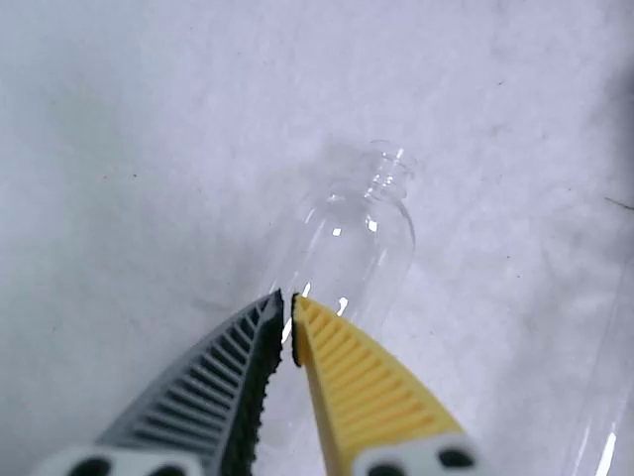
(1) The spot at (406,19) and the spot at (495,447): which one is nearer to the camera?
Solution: Going with the spot at (495,447).
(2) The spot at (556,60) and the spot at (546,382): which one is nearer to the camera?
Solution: Going with the spot at (546,382).
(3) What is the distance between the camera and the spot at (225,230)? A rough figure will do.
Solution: Its depth is about 18 centimetres.
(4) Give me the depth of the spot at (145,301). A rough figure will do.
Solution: Maybe 17 centimetres.
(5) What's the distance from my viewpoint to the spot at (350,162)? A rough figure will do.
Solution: I'd say 18 centimetres.
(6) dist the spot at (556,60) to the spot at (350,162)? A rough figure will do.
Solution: Estimated: 9 centimetres.
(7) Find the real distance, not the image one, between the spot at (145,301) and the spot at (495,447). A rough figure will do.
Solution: Straight line: 14 centimetres.
